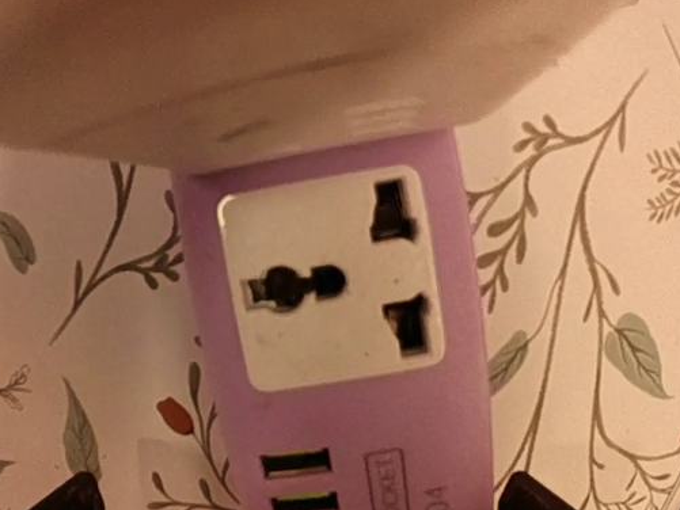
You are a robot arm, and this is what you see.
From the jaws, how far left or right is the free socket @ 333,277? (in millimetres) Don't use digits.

right: five millimetres

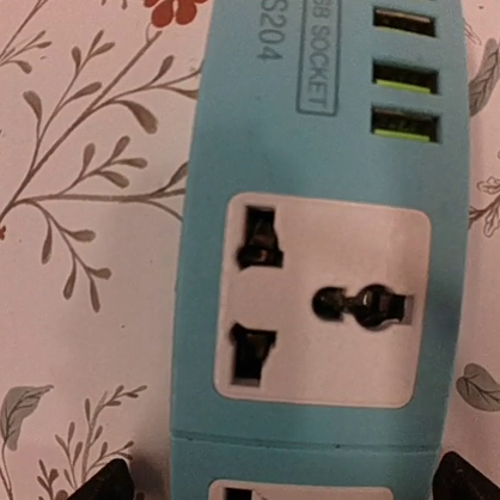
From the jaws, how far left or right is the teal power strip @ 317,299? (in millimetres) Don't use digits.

right: five millimetres

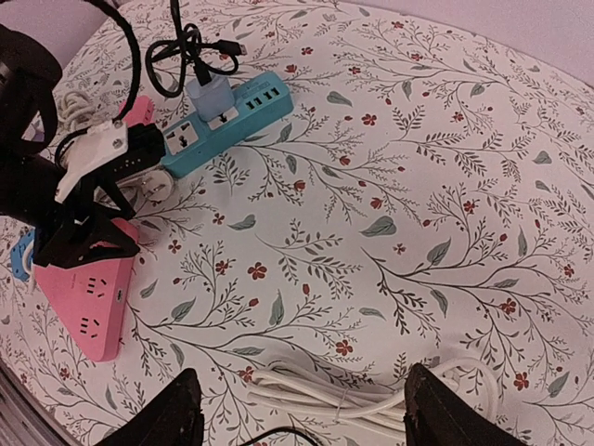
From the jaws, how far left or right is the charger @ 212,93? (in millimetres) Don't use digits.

left: eighty-five millimetres

